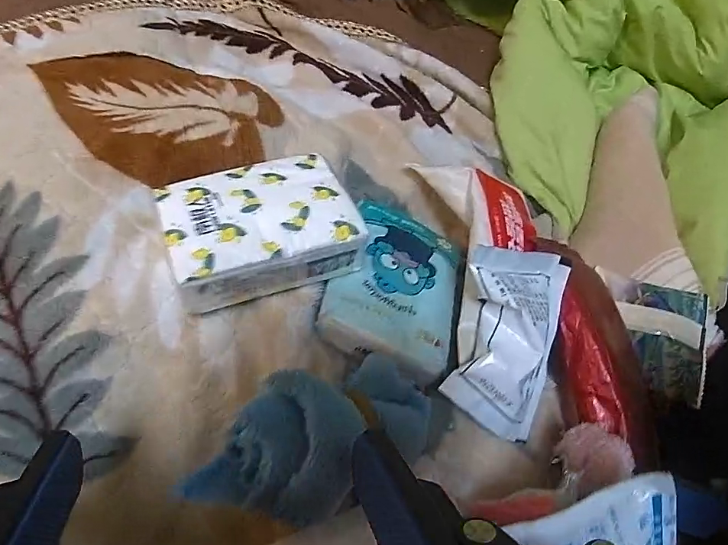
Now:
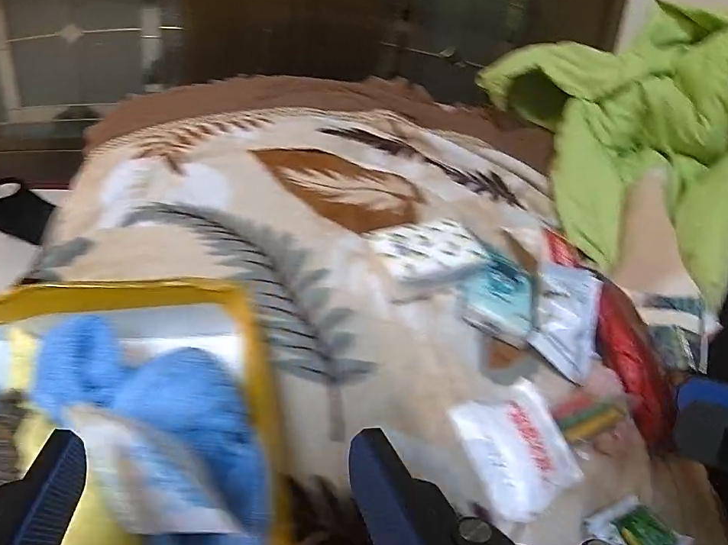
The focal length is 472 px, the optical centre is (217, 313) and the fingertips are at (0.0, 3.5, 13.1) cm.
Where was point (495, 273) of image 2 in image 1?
[388, 254]
